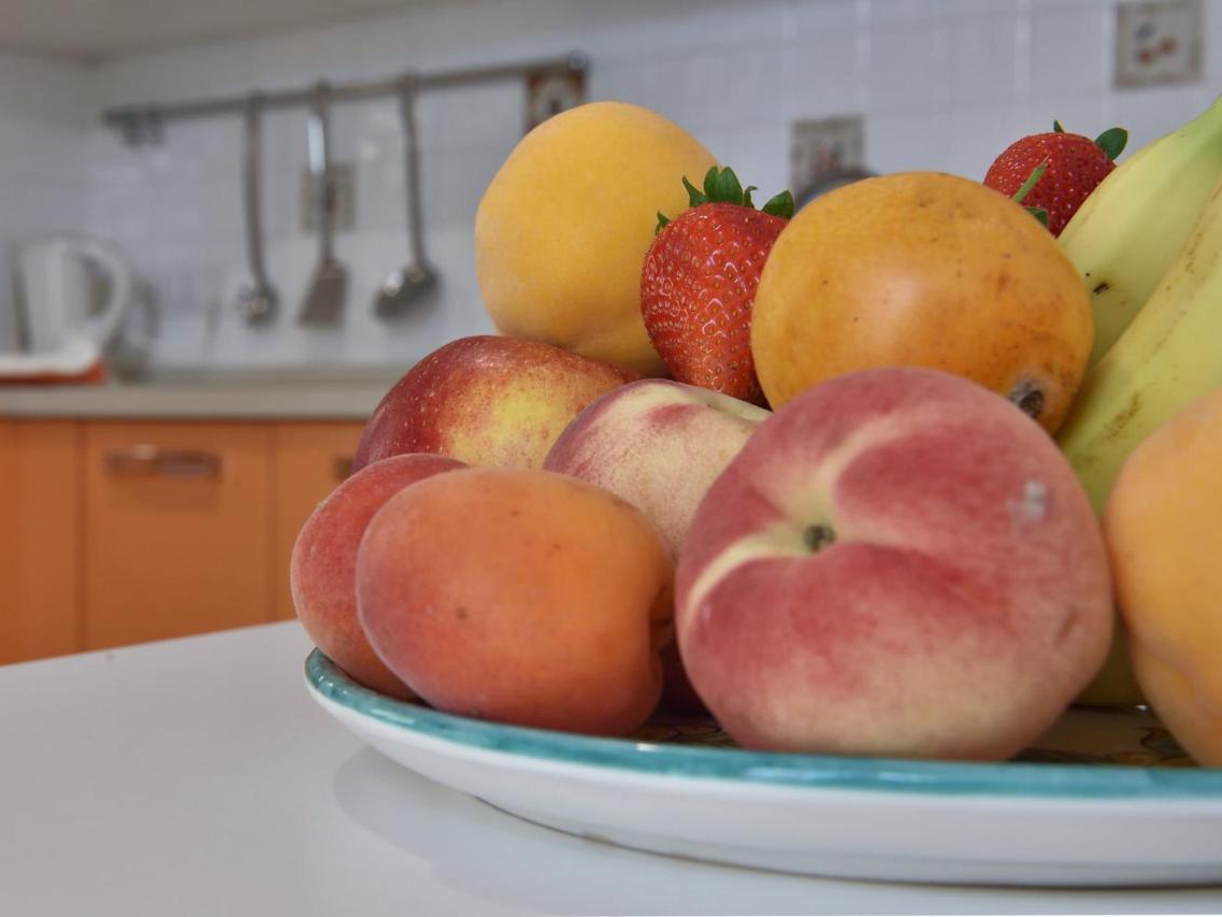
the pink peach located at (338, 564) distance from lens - 38.5 centimeters
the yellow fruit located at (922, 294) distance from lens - 35.6 centimeters
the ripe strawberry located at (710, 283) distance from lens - 42.5 centimeters
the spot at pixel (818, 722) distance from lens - 30.9 centimeters
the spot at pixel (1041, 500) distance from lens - 30.8 centimeters
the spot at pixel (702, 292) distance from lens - 42.7 centimeters
